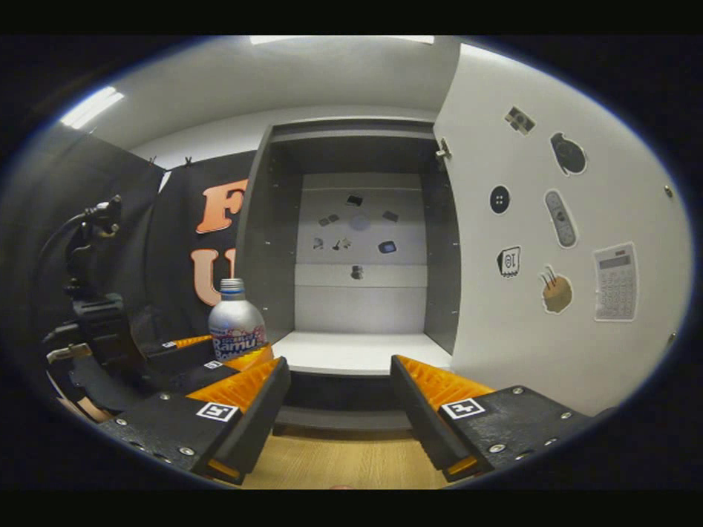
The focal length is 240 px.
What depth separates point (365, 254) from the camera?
674 mm

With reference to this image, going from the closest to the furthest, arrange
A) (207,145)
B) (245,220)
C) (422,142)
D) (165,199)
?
(245,220) → (422,142) → (165,199) → (207,145)

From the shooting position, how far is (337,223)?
689mm

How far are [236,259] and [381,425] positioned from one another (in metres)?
0.516

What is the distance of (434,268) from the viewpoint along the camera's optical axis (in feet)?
1.881

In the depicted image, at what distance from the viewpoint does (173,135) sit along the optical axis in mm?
1457

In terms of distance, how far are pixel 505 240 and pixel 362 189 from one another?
54.6cm

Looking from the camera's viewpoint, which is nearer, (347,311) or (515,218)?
(515,218)

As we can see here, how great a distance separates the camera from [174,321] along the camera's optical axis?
2.749 ft

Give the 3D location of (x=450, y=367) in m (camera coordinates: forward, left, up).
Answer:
(0.355, -0.178, -0.205)

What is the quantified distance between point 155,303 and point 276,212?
89.9 centimetres

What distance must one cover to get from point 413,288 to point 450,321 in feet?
0.769

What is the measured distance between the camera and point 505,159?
0.199 metres

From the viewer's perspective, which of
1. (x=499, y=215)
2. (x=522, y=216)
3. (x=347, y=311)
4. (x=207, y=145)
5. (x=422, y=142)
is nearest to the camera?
(x=522, y=216)

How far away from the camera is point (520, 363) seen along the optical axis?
17.0cm

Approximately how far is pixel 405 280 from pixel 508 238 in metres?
0.452

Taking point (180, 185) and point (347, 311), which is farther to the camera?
point (180, 185)

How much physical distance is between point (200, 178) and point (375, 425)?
4.212 ft

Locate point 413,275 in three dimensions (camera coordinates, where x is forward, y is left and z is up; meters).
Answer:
(0.662, -0.178, -0.037)

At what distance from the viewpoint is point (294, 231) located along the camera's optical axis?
25.40 inches

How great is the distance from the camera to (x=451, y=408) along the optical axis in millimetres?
67

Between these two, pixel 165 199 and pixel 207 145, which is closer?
pixel 165 199

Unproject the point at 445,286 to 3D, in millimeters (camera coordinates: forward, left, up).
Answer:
(475, -202, -54)
